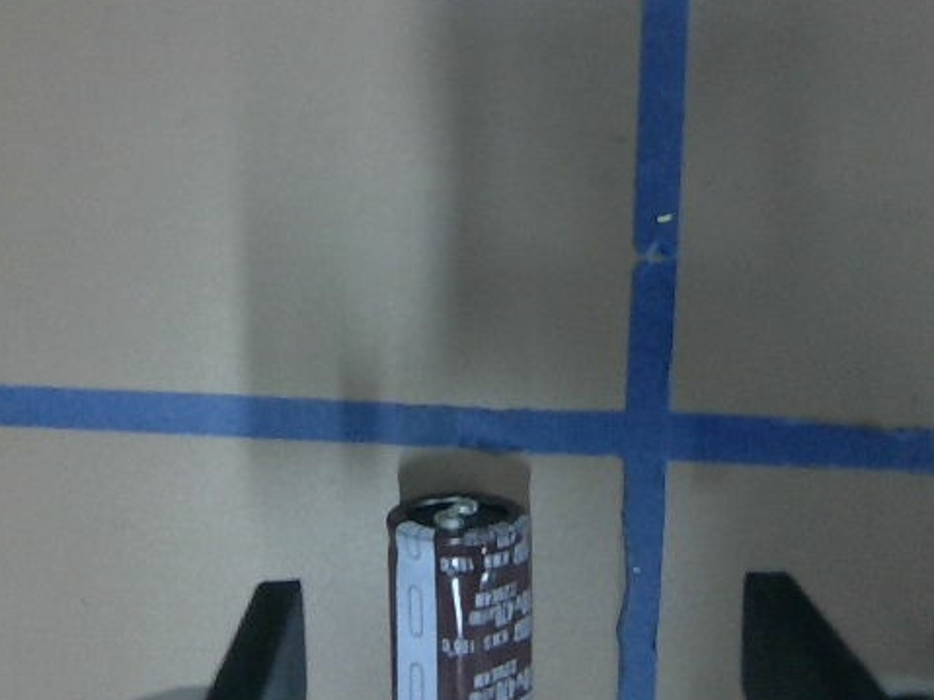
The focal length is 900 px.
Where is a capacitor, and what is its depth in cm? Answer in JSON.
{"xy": [463, 597], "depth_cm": 18.1}
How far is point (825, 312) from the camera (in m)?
0.199
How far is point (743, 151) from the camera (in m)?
0.198
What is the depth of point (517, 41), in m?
0.201
